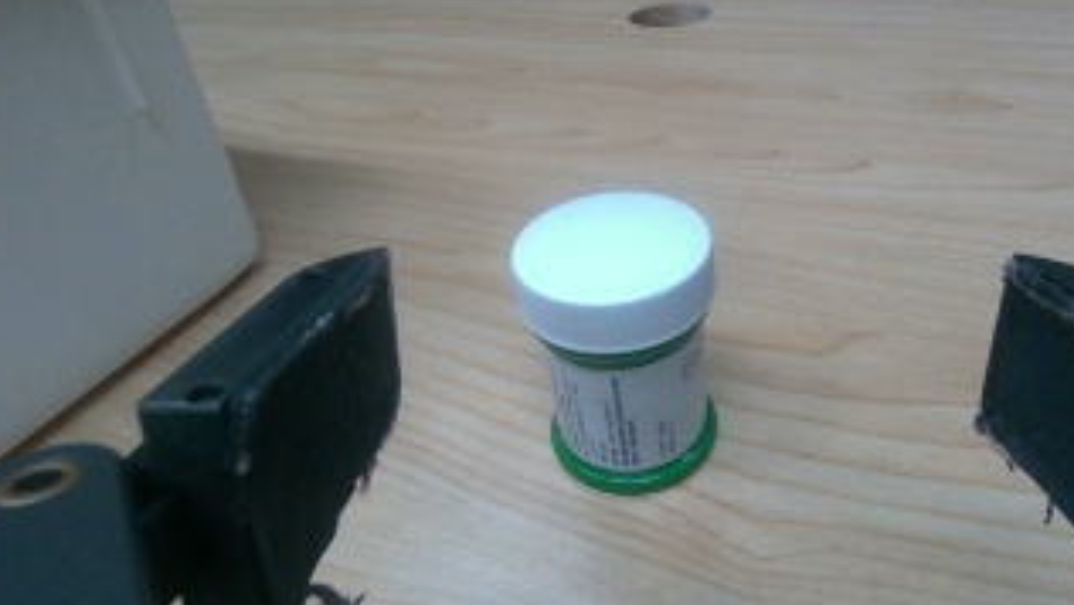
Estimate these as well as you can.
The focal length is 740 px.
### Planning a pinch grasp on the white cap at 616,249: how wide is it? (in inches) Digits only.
1.5

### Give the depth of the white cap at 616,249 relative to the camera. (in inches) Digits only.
5.7

